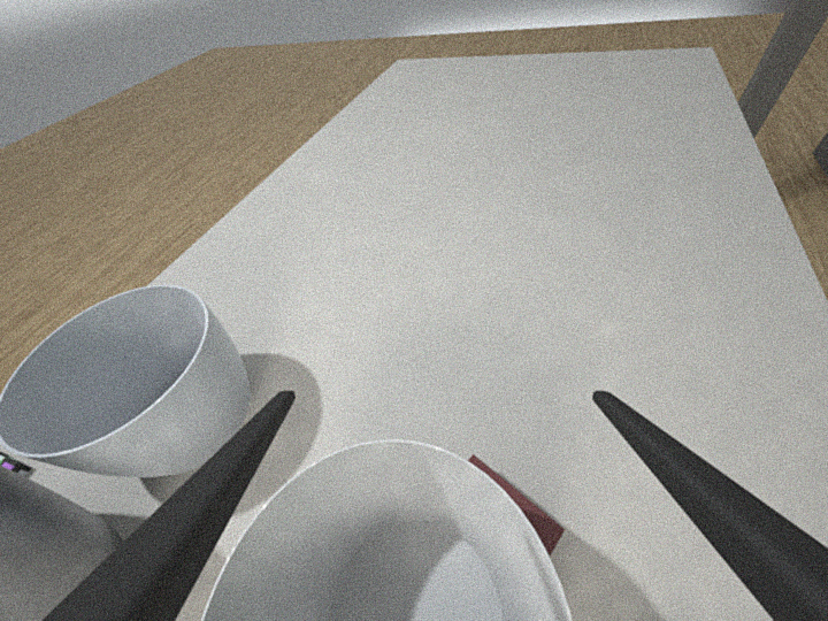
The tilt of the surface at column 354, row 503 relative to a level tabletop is 80 deg.
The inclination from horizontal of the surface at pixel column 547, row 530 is 0 deg.
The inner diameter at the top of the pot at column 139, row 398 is 0.16 metres.
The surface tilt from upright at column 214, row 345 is 2 deg.
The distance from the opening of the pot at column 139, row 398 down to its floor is 0.11 metres.
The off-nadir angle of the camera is 41 deg.
